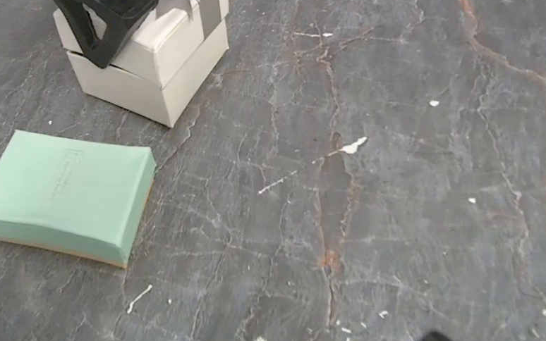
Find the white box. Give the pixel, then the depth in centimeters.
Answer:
(141, 97), 26.6 centimeters

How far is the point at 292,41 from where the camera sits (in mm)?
318

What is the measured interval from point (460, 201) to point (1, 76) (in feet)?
0.955

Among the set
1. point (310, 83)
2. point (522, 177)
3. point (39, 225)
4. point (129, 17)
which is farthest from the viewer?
point (310, 83)

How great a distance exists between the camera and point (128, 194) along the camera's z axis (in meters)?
0.224

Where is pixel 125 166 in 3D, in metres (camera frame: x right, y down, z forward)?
(-0.074, -0.002, 0.231)

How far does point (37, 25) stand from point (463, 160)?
0.297 m

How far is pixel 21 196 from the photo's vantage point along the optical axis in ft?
0.727

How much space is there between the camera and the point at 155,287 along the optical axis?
0.765 ft

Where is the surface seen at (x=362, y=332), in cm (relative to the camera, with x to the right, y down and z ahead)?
(3.5, 6.2, 22.8)

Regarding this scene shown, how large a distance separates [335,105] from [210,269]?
11.7 centimetres

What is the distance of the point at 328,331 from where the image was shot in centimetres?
22.7

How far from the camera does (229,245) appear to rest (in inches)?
9.63

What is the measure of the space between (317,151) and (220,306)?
0.094m

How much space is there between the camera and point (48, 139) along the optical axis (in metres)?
0.237

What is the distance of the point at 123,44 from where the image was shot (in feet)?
0.706

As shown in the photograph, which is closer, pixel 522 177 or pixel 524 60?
pixel 522 177

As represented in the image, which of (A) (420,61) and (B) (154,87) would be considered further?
(A) (420,61)
